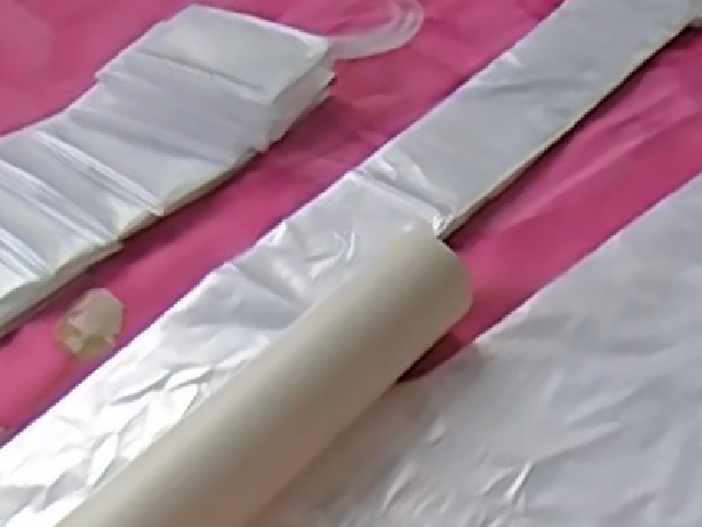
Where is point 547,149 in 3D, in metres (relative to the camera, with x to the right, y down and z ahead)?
(0.089, -0.052, 0.506)

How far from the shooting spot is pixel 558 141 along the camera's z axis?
0.514 meters

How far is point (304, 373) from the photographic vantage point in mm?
387

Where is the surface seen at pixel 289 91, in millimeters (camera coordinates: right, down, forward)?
(-28, -79, 506)

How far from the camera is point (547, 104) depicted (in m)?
0.522

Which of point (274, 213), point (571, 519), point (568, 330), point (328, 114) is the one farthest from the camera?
point (328, 114)

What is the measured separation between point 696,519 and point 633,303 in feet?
0.309

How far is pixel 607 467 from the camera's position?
38.4 centimetres

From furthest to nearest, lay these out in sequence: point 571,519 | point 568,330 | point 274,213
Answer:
point 274,213
point 568,330
point 571,519

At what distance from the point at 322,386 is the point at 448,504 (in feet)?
0.192

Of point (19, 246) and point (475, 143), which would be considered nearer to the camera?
point (19, 246)

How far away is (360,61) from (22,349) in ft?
0.763

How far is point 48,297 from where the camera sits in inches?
17.40

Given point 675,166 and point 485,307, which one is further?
point 675,166

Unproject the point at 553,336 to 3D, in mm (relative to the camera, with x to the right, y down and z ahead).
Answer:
(76, 27, 423)

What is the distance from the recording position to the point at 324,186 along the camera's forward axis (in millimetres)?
491

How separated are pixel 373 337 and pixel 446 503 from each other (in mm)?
64

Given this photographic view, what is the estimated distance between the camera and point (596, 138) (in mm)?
515

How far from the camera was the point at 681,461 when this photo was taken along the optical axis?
1.267 feet

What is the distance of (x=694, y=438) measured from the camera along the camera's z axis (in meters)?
0.393

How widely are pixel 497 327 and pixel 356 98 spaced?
0.164 m

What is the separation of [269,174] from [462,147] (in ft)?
0.287

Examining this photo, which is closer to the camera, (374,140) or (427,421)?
(427,421)
